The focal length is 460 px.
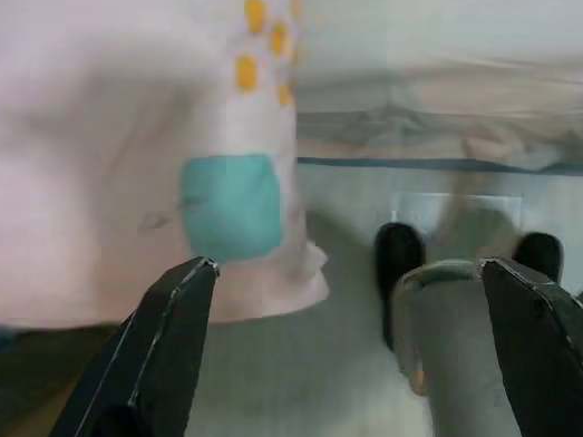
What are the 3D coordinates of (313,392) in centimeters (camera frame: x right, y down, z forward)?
(3.5, 26.8, 68.2)

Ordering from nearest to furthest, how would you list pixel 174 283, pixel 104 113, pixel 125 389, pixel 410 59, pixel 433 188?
1. pixel 125 389
2. pixel 174 283
3. pixel 104 113
4. pixel 410 59
5. pixel 433 188

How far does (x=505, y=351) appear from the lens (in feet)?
0.317

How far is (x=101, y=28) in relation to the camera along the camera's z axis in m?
0.162

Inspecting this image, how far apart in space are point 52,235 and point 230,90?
9.0 centimetres

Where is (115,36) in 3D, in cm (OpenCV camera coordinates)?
(-6.2, -6.5, 16.4)

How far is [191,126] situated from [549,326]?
0.145 m

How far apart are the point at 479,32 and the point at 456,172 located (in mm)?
436

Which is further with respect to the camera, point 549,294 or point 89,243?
point 89,243

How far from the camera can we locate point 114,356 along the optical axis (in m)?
0.075

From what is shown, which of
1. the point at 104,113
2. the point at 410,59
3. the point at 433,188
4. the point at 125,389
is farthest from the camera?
the point at 433,188

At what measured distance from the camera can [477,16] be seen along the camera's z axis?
0.756ft

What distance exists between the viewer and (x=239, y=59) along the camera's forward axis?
0.190 meters

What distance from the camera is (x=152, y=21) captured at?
6.60 inches

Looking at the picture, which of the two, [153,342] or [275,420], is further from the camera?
[275,420]

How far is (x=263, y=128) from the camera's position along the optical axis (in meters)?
0.189

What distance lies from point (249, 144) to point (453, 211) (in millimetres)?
530

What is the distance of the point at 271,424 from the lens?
0.696m

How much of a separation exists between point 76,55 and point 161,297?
0.372 feet

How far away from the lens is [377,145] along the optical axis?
1.250 ft

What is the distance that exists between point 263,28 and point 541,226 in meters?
0.589

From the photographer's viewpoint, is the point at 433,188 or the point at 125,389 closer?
the point at 125,389

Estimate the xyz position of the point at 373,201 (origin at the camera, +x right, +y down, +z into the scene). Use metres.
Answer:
(0.122, -0.026, 0.656)
